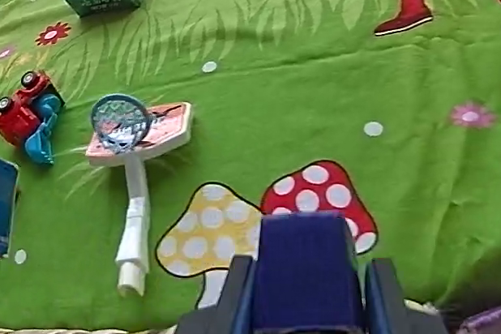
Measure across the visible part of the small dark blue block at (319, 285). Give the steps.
Physical size ≈ 2.3 cm
Edge pixels: (253, 288), (358, 284)
Size in the image = √((358 − 253)² + (288 − 284)²) = 105 px
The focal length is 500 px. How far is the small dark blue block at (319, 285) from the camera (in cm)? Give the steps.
Distance = focal length × physical size ÷ size in the image = 500 × 2.3 ÷ 105 = 11.0 cm
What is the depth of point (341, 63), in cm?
30.9
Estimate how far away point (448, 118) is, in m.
0.268
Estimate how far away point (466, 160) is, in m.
0.248
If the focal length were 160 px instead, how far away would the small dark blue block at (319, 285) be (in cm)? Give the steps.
Distance = focal length × physical size ÷ size in the image = 160 × 2.3 ÷ 105 = 3.5 cm
